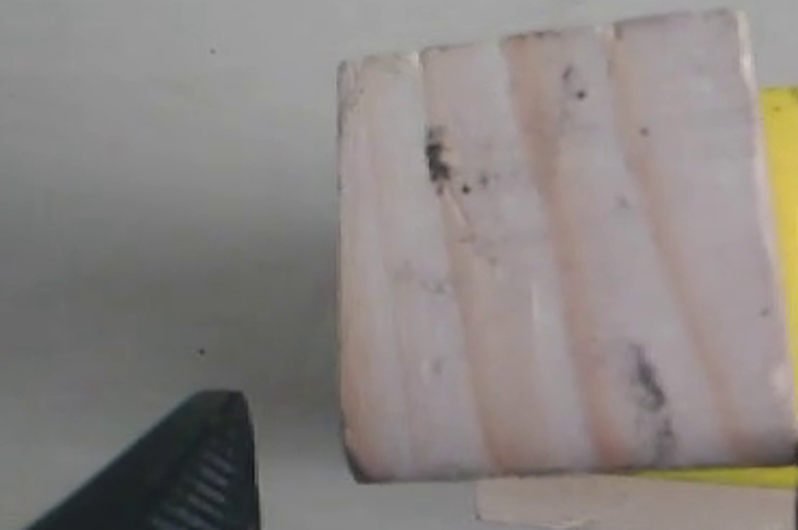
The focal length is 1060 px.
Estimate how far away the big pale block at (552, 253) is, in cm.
11.9
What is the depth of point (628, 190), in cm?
11.7
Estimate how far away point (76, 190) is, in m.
0.362
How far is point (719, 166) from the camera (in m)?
0.115
